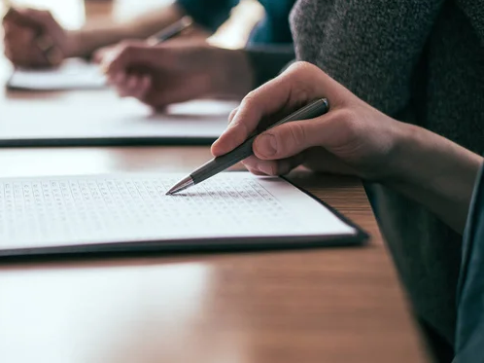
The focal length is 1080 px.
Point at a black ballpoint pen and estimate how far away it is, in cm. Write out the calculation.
Position in the image: (246, 149)
Edge pixels: (166, 194), (328, 100)
Apparent size = sqrt((328 - 166)^2 + (194 - 100)^2) = 187 px
Real size: about 13.8 cm
Distance from the camera = focal length * real size / apparent size = 1080 * 13.8 / 187 = 79.7 cm
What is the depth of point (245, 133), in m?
0.808
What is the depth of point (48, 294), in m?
0.638
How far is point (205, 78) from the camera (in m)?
1.187
